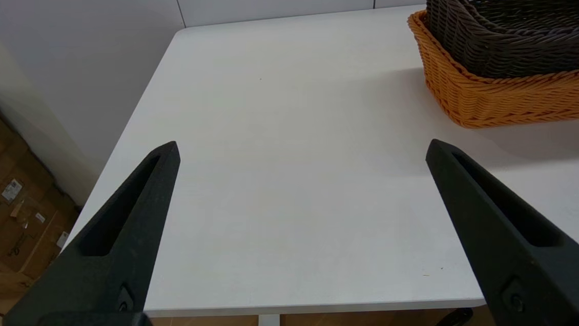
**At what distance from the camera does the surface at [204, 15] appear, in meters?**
0.671 meters

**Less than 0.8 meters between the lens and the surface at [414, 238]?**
yes

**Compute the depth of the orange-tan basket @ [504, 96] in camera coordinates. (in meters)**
0.340 meters

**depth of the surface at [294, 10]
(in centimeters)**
67.1 centimeters

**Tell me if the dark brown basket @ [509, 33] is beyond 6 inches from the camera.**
yes

